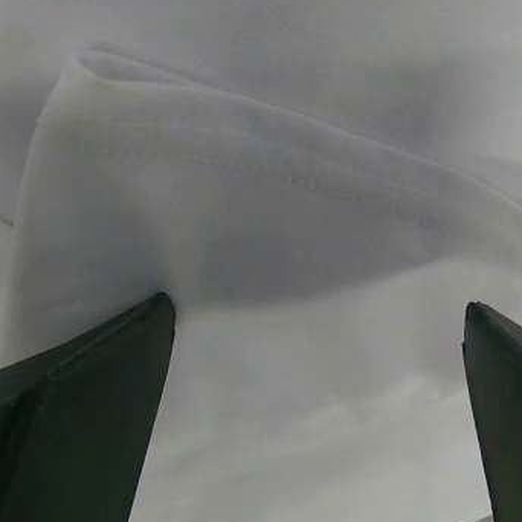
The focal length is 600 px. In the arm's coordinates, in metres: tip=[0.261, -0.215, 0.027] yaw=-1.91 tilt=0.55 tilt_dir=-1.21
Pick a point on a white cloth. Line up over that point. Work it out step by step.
White cloth: pixel (321, 257)
Where the gripper would land: (291, 279)
Offset right in the picture ≈ 0.009 m
Offset up in the picture ≈ 0.005 m
Picture right, in the arm's axes = (cos(yaw), sin(yaw)) = (cos(-1.91), sin(-1.91)) = (-0.333, -0.943)
Picture up, in the arm's axes = (-sin(yaw), cos(yaw)) = (0.943, -0.333)
Move = offset right × picture right + offset up × picture up = 0.009 × (-0.333, -0.943) + 0.005 × (0.943, -0.333) = (0.002, -0.010) m
New position = tip + move = (0.261, -0.215) + (0.002, -0.010) = (0.263, -0.225) m
Distance to move = √(0.002² + (-0.010)²) = 0.010 m
Lined up before moving (within 0.02 m)? 0.010 < 0.02, so yes
